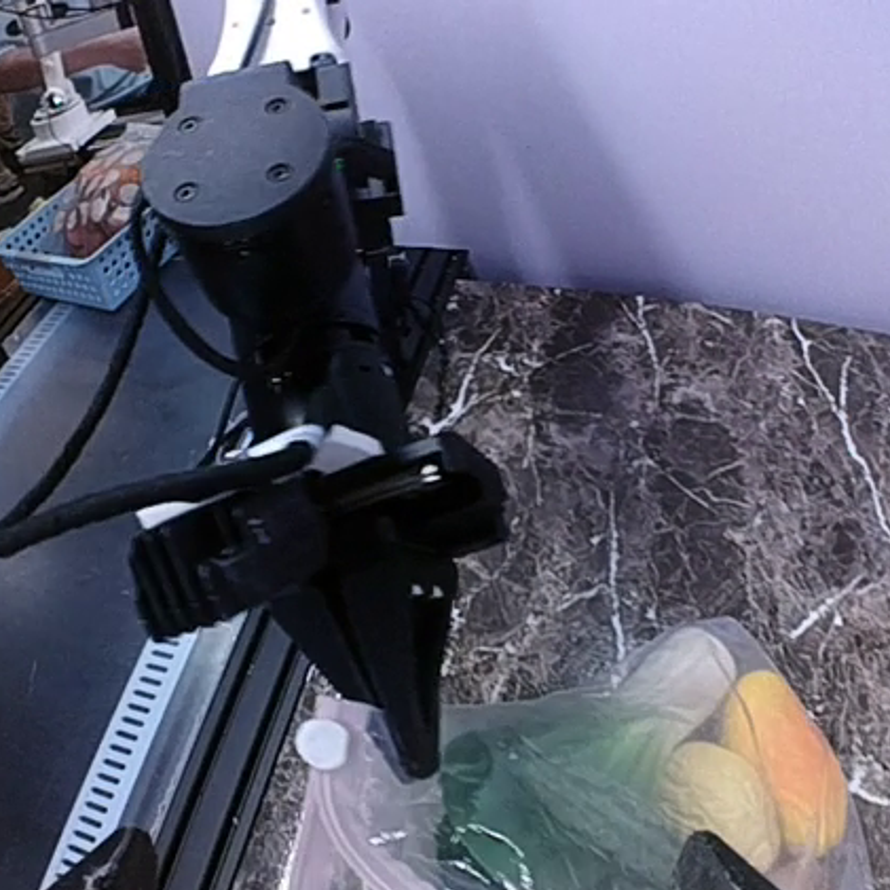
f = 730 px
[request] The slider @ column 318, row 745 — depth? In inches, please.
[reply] About 8.4in.
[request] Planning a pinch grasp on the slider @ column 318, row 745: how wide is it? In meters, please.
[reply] I'd estimate 0.016m.
